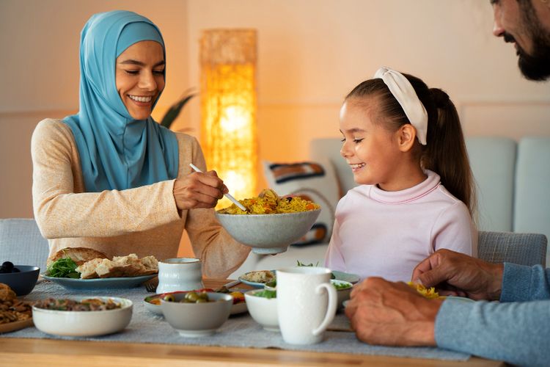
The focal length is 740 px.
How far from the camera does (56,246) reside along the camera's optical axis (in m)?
2.11

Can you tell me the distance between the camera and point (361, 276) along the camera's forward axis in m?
1.93

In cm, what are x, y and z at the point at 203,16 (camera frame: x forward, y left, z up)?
(537, 52, 122)

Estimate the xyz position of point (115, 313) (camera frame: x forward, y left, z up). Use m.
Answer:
(1.26, 0.27, -0.22)

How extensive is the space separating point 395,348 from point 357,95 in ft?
3.18

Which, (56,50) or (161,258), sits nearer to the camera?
(161,258)

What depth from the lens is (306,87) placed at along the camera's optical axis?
5.14 meters

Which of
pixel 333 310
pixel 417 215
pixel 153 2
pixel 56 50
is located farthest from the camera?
pixel 153 2

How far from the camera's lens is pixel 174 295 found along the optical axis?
51.9 inches

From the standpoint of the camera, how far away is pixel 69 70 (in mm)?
4281

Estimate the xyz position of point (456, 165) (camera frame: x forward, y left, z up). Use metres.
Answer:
(2.05, -0.51, 0.05)

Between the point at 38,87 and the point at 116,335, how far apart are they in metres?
3.05

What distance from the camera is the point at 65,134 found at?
2182 mm

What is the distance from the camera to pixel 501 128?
471 cm

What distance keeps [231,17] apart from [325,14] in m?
0.69

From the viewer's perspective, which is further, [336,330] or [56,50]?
[56,50]

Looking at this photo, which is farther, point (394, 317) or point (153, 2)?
point (153, 2)

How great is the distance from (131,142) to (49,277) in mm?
751

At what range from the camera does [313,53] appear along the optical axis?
5.08 m

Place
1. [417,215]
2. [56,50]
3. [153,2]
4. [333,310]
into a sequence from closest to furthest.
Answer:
[333,310]
[417,215]
[56,50]
[153,2]

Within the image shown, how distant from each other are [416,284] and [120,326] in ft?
1.85

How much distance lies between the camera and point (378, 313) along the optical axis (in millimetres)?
1235

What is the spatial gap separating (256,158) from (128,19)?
2612 millimetres
